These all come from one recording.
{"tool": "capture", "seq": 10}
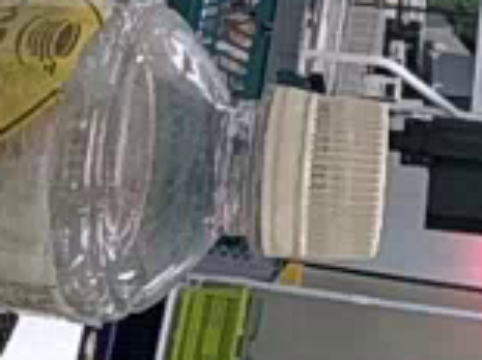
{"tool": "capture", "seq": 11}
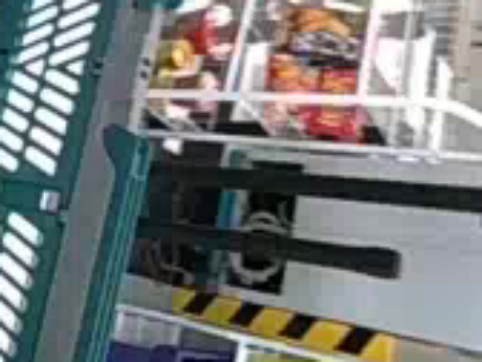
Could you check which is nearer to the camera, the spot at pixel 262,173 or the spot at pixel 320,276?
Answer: spot at pixel 262,173
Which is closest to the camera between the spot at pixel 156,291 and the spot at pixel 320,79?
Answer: spot at pixel 320,79
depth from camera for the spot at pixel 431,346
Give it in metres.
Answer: 1.97
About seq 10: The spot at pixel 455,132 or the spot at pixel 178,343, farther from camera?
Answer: spot at pixel 178,343
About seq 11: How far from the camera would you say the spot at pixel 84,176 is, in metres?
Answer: 0.36
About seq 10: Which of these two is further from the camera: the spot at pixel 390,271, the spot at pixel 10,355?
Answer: spot at pixel 390,271
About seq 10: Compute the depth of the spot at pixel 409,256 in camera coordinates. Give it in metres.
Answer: 2.29
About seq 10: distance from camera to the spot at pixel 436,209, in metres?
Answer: 1.61
